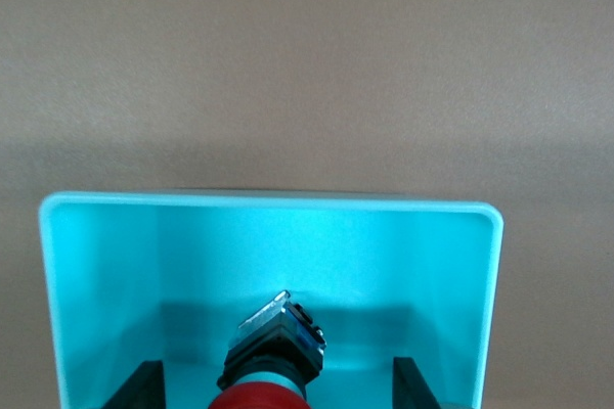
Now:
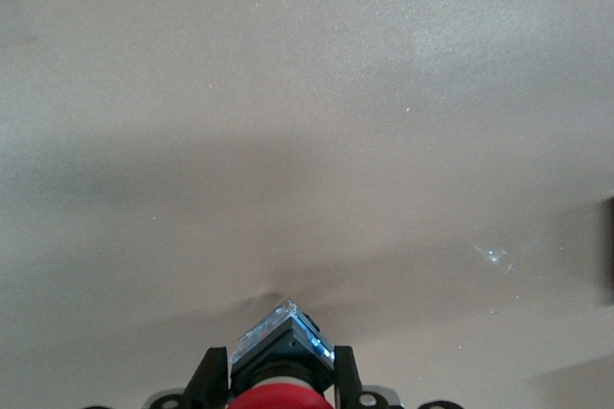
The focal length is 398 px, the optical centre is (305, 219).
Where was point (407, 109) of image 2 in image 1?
out of view
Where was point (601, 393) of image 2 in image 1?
out of view
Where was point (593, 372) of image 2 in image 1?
out of view
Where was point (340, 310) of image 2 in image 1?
out of view
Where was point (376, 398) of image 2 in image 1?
on the gripper
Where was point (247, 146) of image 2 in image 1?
out of view
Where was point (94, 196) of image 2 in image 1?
out of view
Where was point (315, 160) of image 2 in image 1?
out of view
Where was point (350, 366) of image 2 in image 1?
on the gripper
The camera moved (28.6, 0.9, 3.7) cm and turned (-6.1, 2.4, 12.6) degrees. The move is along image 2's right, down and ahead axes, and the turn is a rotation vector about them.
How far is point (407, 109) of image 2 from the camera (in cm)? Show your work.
Same point in image 1: out of view, so can't triangulate
Estimated depth ≈ 17.6 cm
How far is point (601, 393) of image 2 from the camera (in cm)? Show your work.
Same point in image 1: out of view, so can't triangulate
Estimated depth ≈ 23.2 cm
